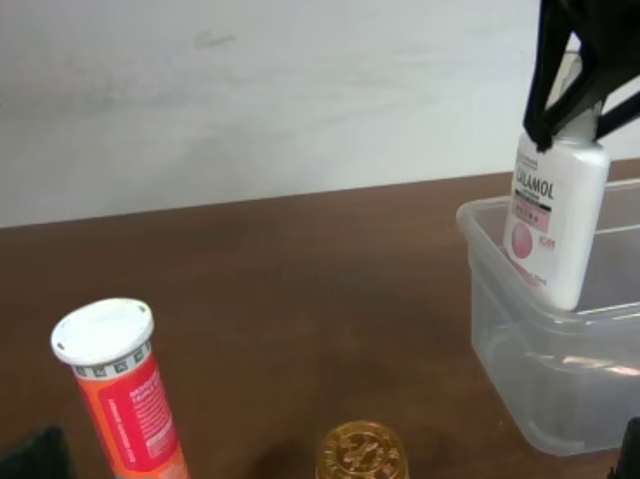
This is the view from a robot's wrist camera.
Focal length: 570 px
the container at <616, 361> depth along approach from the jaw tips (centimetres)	14.1
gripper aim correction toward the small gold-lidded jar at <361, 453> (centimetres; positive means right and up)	[0.6, -11.5]
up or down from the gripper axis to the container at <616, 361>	down
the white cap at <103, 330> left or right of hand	left
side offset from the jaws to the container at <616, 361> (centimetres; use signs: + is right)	12.4
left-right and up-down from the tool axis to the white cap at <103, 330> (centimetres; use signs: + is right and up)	[-8.6, -3.9]
